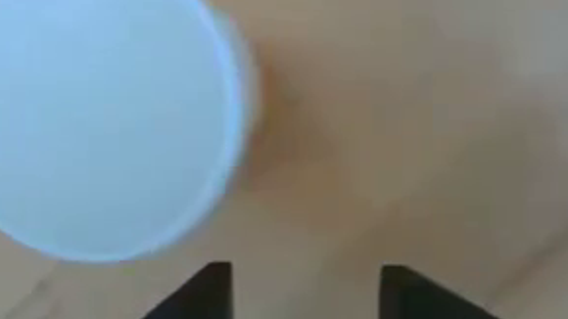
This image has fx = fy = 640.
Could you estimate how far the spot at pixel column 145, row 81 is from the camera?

84 millimetres

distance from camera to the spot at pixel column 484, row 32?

141 millimetres

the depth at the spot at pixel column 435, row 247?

149 millimetres

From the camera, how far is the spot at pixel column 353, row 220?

150 millimetres

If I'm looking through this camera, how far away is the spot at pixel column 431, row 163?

146 millimetres

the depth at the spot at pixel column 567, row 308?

148 millimetres

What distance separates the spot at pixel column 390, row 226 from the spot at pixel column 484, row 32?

48 millimetres

